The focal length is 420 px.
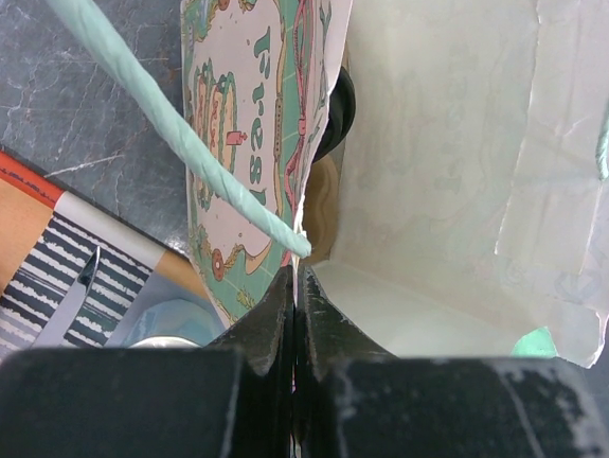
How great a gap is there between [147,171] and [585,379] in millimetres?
526

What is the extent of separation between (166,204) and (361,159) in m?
0.17

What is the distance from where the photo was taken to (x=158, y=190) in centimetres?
35.8

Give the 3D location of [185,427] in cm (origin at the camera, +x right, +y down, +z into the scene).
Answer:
(-0.9, 1.4, 3.0)

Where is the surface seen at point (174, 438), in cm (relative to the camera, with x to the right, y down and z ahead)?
(-0.9, 1.5, 2.9)

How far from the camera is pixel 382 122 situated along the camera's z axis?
0.30 m

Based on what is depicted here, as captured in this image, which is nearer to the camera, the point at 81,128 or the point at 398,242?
the point at 398,242

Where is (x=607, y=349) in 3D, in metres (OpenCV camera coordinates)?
(0.351, 0.139, 0.482)

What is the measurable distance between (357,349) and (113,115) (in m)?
0.34

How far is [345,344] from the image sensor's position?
0.08m

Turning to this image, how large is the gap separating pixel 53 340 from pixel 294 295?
328mm

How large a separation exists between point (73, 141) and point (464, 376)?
0.38m

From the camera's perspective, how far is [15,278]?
1.115ft

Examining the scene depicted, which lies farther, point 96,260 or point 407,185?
point 96,260

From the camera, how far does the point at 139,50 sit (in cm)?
34.1

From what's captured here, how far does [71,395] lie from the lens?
31mm

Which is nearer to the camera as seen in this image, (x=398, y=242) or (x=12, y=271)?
(x=398, y=242)

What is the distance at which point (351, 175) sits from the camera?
339mm

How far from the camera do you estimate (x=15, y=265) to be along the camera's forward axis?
0.34 meters

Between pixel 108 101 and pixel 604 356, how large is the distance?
0.59 metres

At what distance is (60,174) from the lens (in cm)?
34.0
